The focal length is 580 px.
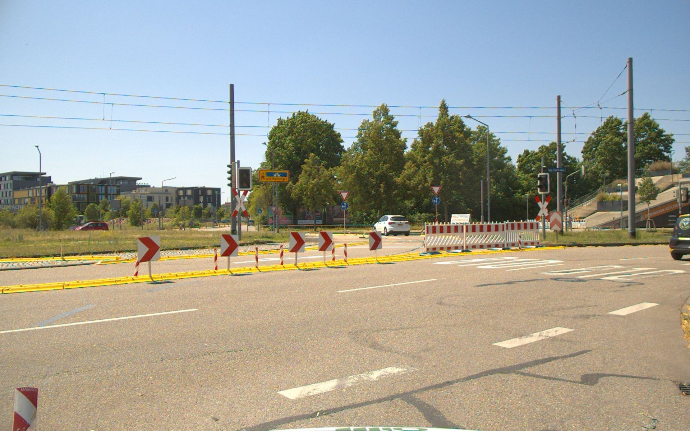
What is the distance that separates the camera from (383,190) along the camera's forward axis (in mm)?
59634

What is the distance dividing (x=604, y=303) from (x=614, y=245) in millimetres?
16184

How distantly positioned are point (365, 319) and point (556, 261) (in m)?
11.2

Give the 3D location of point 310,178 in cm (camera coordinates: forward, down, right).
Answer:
(6838, -373, -472)

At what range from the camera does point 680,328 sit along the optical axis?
7.49 m

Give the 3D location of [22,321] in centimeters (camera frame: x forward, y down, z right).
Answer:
(789, 143, -447)

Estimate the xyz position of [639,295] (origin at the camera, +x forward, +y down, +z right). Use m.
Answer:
(10.38, 1.41, 5.16)

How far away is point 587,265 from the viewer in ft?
52.9

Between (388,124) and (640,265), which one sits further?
(388,124)

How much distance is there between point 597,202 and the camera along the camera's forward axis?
75.4m

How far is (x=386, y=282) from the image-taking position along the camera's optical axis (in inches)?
481

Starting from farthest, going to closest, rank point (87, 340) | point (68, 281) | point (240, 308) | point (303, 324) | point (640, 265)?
point (640, 265), point (68, 281), point (240, 308), point (303, 324), point (87, 340)

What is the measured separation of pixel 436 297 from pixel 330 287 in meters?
2.21

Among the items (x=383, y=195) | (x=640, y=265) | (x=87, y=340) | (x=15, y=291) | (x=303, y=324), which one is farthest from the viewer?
(x=383, y=195)

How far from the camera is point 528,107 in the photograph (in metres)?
31.2

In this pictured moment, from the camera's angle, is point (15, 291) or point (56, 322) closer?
point (56, 322)

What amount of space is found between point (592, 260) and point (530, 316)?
10722 millimetres

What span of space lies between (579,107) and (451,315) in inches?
1052

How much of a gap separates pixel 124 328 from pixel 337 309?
3.04 meters

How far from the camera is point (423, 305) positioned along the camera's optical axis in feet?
30.5

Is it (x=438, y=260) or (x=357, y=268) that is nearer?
(x=357, y=268)

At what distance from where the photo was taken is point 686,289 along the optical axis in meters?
11.1

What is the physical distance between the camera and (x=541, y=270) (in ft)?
48.7
